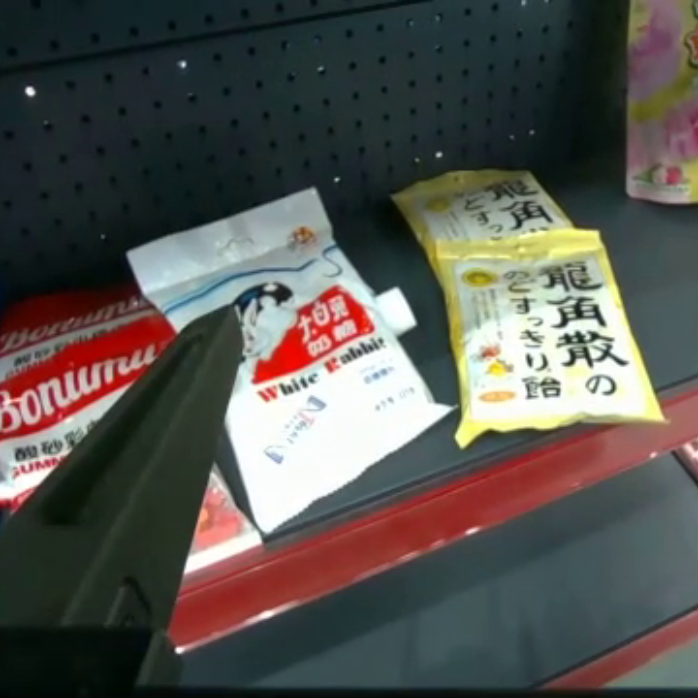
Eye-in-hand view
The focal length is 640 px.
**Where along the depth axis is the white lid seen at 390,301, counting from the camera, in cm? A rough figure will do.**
46 centimeters

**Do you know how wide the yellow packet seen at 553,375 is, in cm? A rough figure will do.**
12 centimeters

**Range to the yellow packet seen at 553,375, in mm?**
417 millimeters

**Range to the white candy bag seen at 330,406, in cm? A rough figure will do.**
40 centimeters

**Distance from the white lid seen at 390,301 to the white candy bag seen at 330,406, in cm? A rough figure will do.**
10 centimeters

